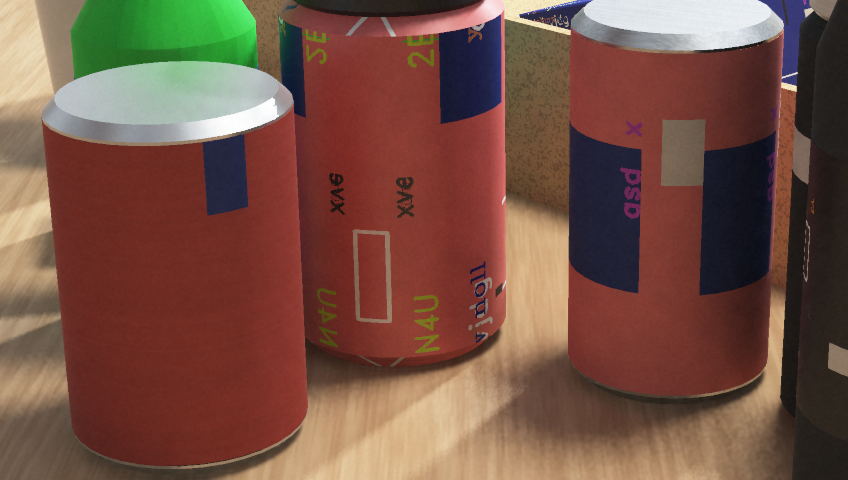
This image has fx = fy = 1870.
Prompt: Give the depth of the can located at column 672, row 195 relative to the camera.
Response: Roughly 0.569 m

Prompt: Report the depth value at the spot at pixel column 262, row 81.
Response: Roughly 0.559 m

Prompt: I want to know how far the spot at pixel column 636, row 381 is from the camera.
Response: Roughly 0.594 m

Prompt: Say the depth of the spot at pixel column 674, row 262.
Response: Roughly 0.576 m

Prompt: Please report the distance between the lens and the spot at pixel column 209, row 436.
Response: Roughly 0.553 m

